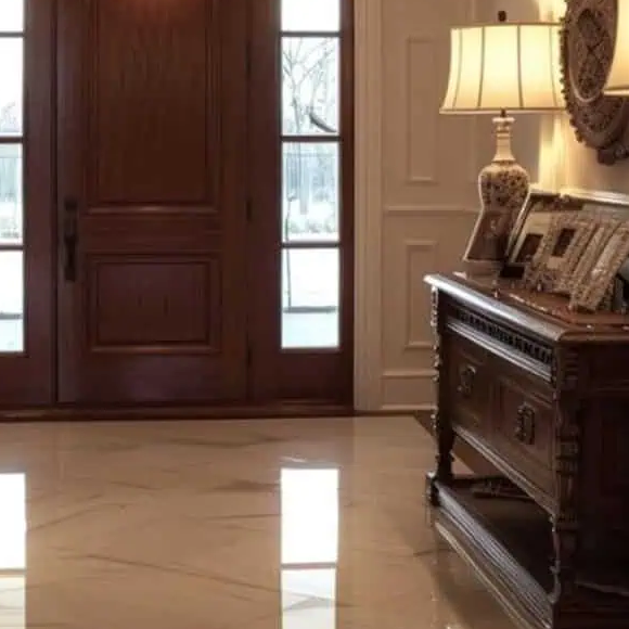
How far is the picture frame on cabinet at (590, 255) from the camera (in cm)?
383.0
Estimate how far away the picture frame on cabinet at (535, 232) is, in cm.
457.0
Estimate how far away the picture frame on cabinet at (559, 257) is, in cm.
413.3
